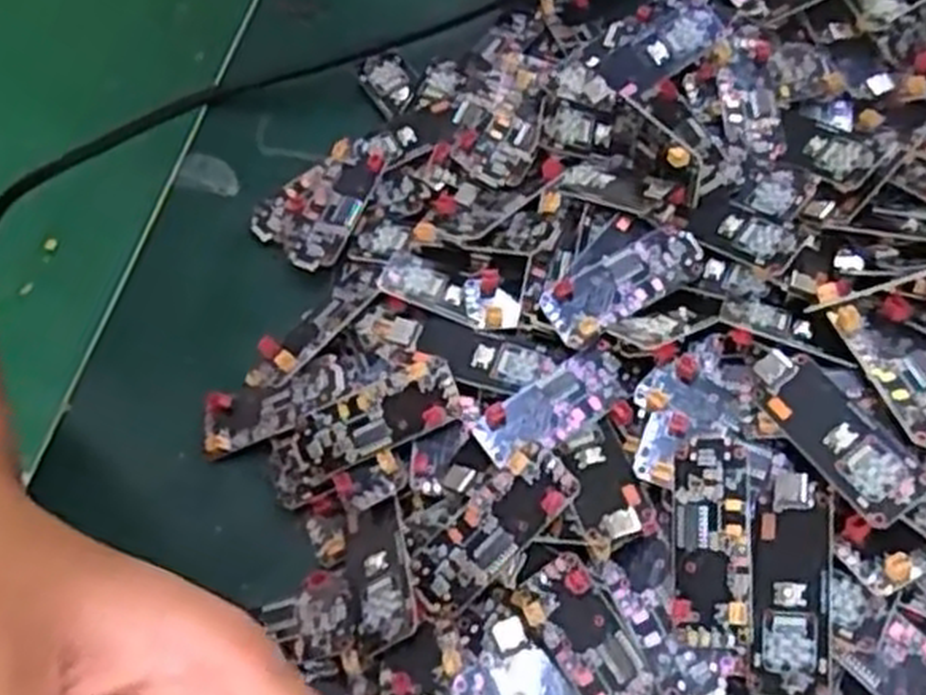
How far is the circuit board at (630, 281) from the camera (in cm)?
27.9
